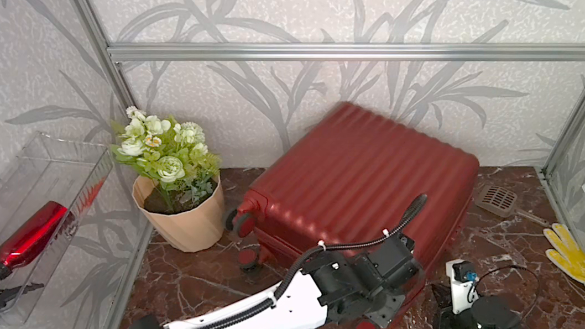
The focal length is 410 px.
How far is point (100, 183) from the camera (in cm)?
77.5
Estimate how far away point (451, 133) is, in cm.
119.3
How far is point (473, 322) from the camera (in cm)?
64.1
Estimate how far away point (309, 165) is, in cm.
90.6
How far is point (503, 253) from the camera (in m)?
1.043
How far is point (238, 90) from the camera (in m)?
1.066
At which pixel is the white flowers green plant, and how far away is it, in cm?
(184, 169), 87.1 cm
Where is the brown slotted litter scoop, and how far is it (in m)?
(499, 200), 1.128 m
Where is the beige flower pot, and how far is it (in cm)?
(188, 216), 91.2 cm
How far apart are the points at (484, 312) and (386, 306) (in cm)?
15.1
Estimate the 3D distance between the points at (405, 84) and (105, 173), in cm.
72.6
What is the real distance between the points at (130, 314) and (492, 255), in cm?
89.2
